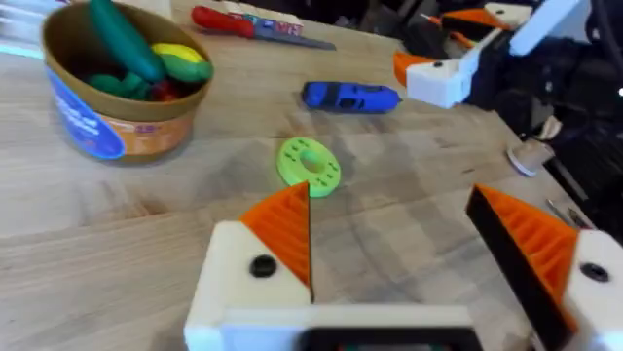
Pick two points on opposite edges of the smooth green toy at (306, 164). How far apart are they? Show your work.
Actual span ≈ 8.8 cm
Opposite edges: (280, 151), (339, 182)
Span in the image = √((339 - 280)² + (182 - 151)²) = 67 px
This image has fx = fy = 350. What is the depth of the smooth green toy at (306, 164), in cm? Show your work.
Distance from the camera = focal length × actual span / span in the image = 350 × 8.8 / 67 = 46.0 cm
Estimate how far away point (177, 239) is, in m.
0.341
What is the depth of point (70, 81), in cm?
27.1
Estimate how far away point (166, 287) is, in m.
0.311
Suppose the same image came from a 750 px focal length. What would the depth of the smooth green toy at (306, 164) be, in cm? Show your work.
Distance from the camera = focal length × actual span / span in the image = 750 × 8.8 / 67 = 98.5 cm
